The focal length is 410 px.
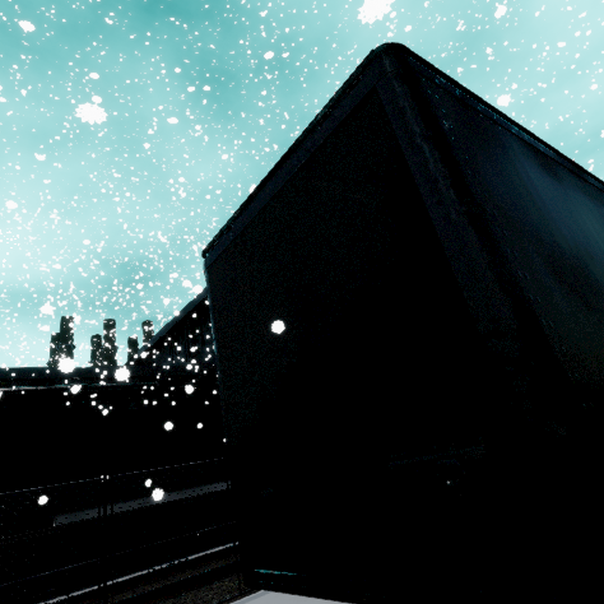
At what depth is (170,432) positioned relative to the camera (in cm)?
1248

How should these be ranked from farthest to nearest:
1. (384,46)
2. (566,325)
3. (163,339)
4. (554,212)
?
(163,339) > (554,212) > (384,46) > (566,325)

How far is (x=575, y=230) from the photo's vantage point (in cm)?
292

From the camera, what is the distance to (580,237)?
291 centimetres

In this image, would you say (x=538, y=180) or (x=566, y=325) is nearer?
(x=566, y=325)

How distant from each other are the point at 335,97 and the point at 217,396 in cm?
2378

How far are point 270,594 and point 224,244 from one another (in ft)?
20.5

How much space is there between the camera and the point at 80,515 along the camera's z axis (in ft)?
33.2

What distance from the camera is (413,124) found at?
219 cm

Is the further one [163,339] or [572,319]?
[163,339]

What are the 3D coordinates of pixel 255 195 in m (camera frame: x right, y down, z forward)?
(-0.41, -0.93, 3.45)

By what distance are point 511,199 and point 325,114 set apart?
1.33 m

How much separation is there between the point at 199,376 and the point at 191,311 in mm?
5340

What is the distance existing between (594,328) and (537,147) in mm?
1857

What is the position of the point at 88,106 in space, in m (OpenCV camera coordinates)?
(-1.37, -1.25, 2.45)

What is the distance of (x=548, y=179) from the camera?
3.15 m

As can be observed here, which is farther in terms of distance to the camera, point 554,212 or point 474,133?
point 554,212

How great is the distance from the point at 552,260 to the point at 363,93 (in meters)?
1.45

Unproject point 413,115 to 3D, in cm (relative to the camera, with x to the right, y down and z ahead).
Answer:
(60, -102, 221)

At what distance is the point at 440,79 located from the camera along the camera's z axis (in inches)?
101

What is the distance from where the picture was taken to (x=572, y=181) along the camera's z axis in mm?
3653

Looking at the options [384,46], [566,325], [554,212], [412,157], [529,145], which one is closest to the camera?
[566,325]

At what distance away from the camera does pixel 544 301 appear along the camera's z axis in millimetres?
1963
